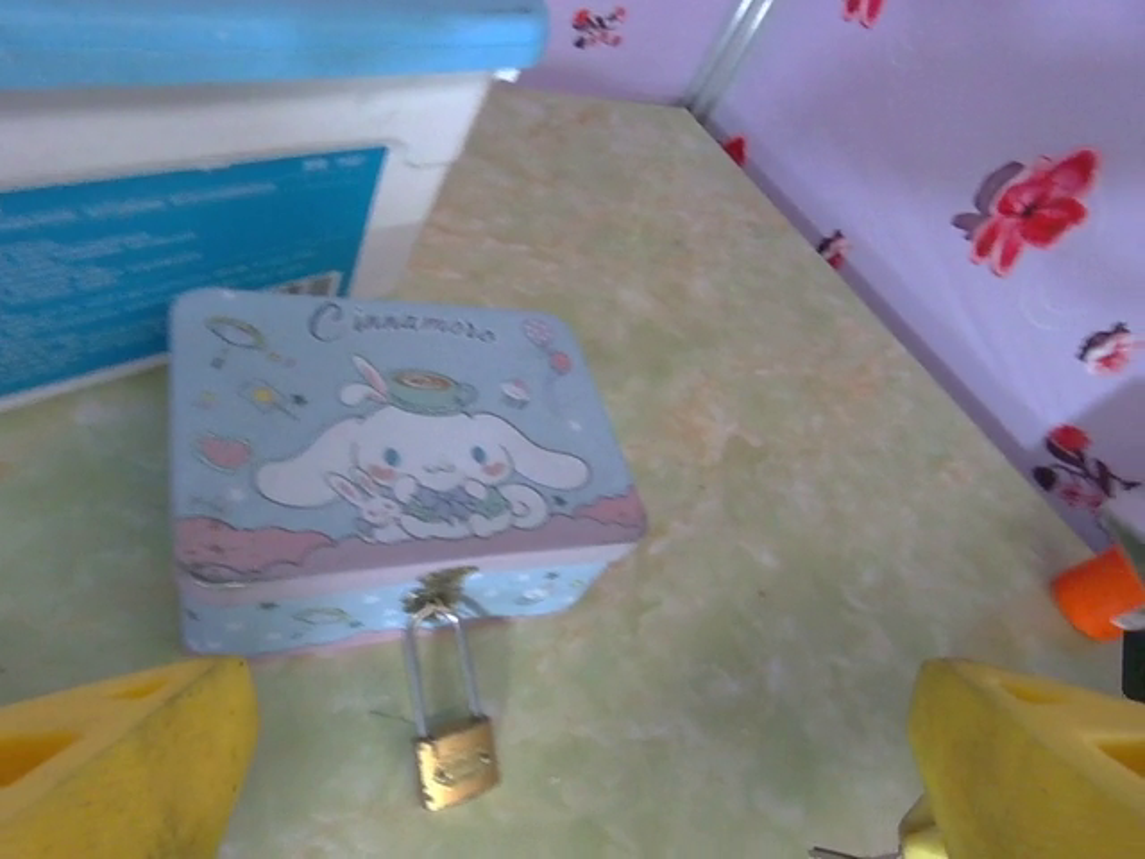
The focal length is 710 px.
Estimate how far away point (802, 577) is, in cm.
41.7
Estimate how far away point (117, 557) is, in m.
0.273
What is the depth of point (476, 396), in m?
0.298
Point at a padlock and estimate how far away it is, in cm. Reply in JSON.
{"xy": [455, 759], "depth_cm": 26.0}
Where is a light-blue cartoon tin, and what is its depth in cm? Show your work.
Position in the image: (367, 448)
Endpoints: (172, 474), (626, 466)
Size in pixels = sqrt((626 - 172)^2 + (474 - 466)^2) = 454 px
True size: about 17.3 cm
Depth = focal length * true size / size in pixels = 710 * 17.3 / 454 = 27.1 cm
